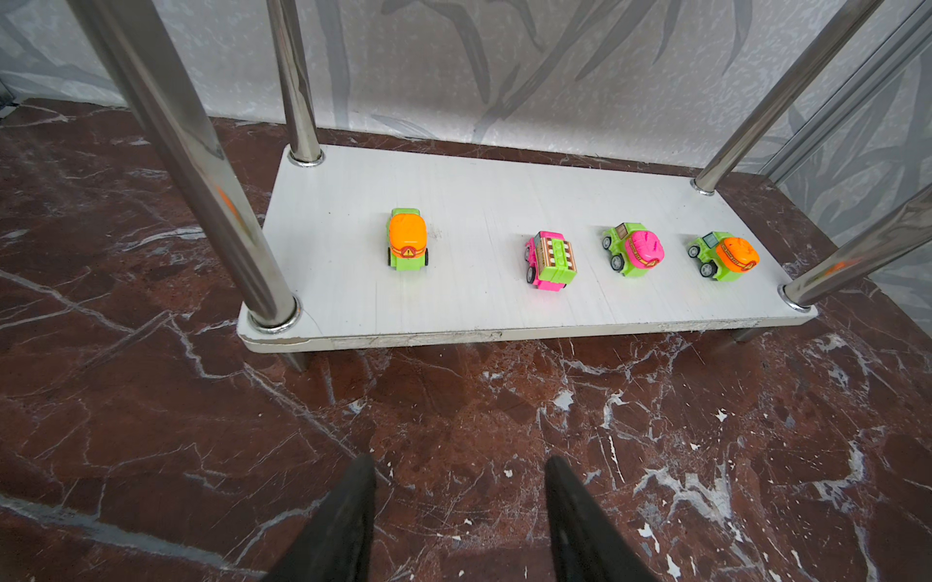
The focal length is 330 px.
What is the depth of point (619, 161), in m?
0.54
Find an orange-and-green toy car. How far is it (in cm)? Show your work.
Location: (406, 223)
Opposite edges: (388, 239), (426, 238)
Size in the image = √((426 − 388)² + (239 − 238)²) = 38 px
True size ≈ 2.6 cm
Distance from the camera = focal length × true size ÷ size in the image = 330 × 2.6 ÷ 38 = 22.6 cm
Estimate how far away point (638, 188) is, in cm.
38.2
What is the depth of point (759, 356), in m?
0.36
